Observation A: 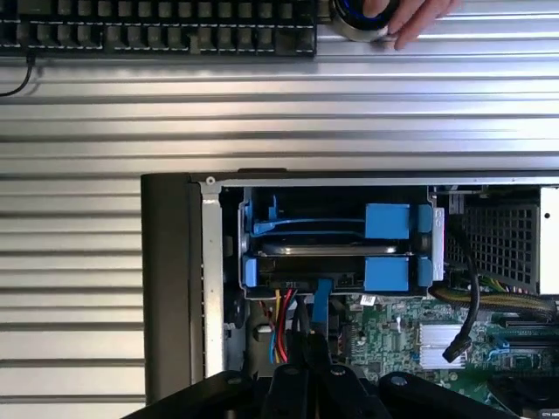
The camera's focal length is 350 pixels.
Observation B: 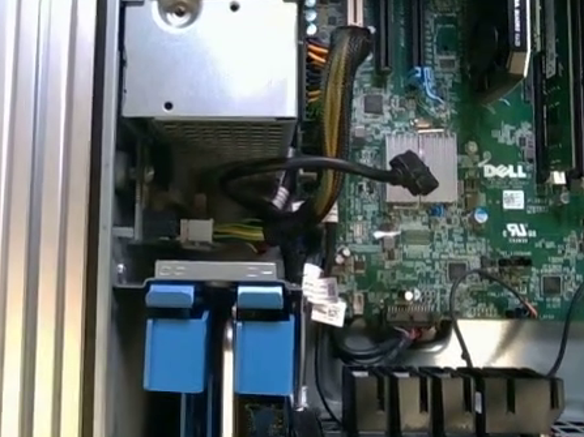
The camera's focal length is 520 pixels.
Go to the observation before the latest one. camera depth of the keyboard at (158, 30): 32.7 centimeters.
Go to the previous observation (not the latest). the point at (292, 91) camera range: 36.5 centimeters.
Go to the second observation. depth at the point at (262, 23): 18.6 centimeters.
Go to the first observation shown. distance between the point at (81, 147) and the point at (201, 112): 13.5 centimeters.
